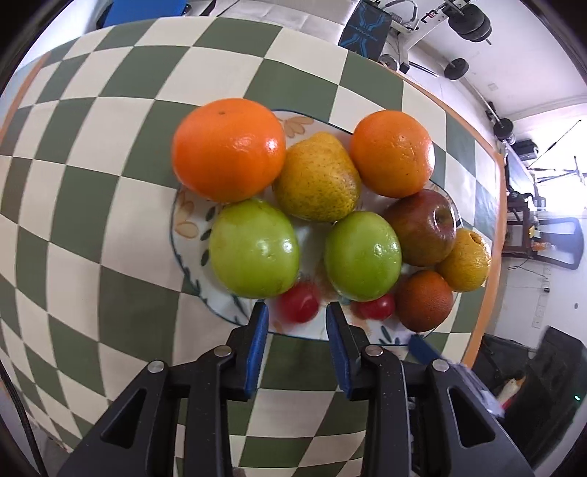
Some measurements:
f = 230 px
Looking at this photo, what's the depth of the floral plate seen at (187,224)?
132 mm
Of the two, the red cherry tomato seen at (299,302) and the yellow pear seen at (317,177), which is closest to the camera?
the yellow pear
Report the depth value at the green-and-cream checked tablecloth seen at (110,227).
135 mm
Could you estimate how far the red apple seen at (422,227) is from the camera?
139 mm
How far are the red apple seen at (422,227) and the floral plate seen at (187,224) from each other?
158 mm
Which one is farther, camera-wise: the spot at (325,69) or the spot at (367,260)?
the spot at (325,69)
